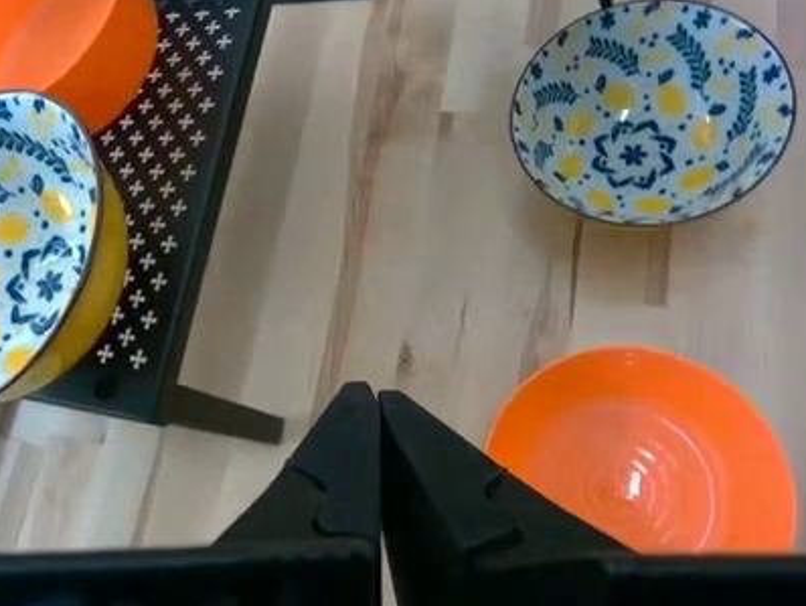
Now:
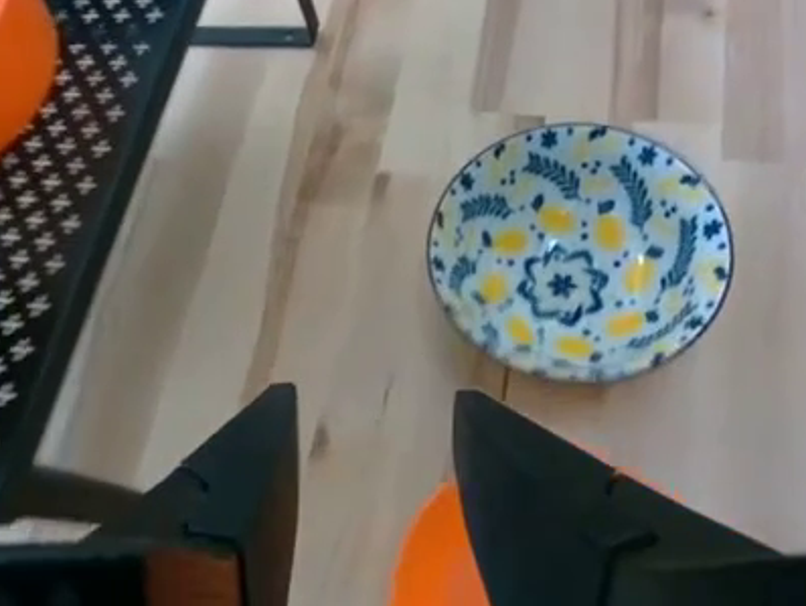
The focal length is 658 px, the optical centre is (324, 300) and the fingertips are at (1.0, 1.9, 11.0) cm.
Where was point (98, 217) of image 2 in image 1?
[210, 166]
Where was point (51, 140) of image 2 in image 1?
[161, 101]
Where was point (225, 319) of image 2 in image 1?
[309, 258]
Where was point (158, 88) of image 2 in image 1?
[251, 47]
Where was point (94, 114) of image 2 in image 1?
[195, 75]
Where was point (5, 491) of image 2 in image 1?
[158, 401]
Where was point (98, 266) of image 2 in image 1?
[216, 208]
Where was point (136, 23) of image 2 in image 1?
out of view
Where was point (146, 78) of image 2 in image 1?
[239, 38]
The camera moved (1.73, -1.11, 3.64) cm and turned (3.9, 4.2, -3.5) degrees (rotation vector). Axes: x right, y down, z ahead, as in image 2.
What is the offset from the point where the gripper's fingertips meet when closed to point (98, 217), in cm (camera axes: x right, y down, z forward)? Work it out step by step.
Match in image 1: (210, 166)
Lens distortion: small
Without the rotation = (210, 166) rotated by (-3.9, -4.2, 3.5) degrees = (168, 202)
Disparity in x = 168 - 98 = 70 px
Pixels from centre = 168 - 324 = -156 px
Depth = (focal length · move right - pixels from centre · move ahead) / disparity = (658 · 1.73 - (-156) · 3.64) / 70 = (1138.34 - (-567.84)) / 70 = 1706.18 / 70 = 24.4 cm
Right of the camera = (x - centre x) · depth / focal length = (98 - 324) · 24.4 / 658 = -8.4 cm
Down from the camera = (y - centre y) · depth / focal length = (217 - 300) · 24.4 / 658 = -3.1 cm
Offset = (right, down, depth) - fingertips = (-8.4, -3.1, 24.4) - (1.0, 1.9, 11.0) = (-9.4, -5.0, 13.4) cm
Between the fingers? no
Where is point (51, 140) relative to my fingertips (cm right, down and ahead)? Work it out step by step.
Match in image 1: (161, 101)
Lens distortion: small
Without the rotation = (161, 101) rotated by (-3.9, -4.2, 3.5) degrees = (124, 134)
Disparity in x = 124 - 51 = 73 px
Pixels from centre = 124 - 324 = -200 px
Depth = (focal length · move right - pixels from centre · move ahead) / disparity = (658 · 1.73 - (-200) · 3.64) / 73 = (1138.34 - (-728)) / 73 = 1866.34 / 73 = 25.6 cm
Right of the camera = (x - centre x) · depth / focal length = (51 - 324) · 25.6 / 658 = -10.6 cm
Down from the camera = (y - centre y) · depth / focal length = (140 - 300) · 25.6 / 658 = -6.2 cm
Offset = (right, down, depth) - fingertips = (-10.6, -6.2, 25.6) - (1.0, 1.9, 11.0) = (-11.6, -8.1, 14.6) cm
Between the fingers? no
